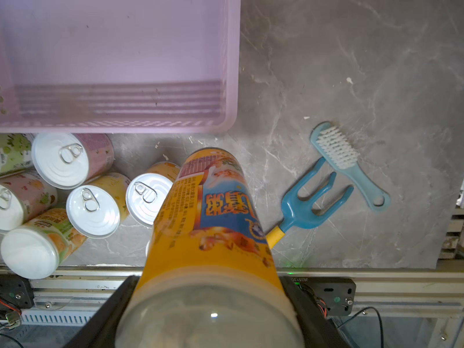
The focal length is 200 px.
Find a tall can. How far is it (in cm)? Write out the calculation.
Pixel: (36, 247)
Edges: (25, 223), (57, 266)
Size in pixels = √((57 − 25)² + (266 − 223)²) = 54 px
Physical size ≈ 7.0 cm
Distance from the camera = focal length × physical size / size in pixels = 200 × 7.0 / 54 = 25.9 cm
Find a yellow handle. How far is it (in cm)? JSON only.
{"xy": [275, 235], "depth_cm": 31.4}
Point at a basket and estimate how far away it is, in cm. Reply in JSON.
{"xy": [28, 65], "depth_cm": 28.4}
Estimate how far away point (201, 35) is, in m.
0.259
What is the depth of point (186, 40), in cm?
26.2
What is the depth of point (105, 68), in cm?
27.8
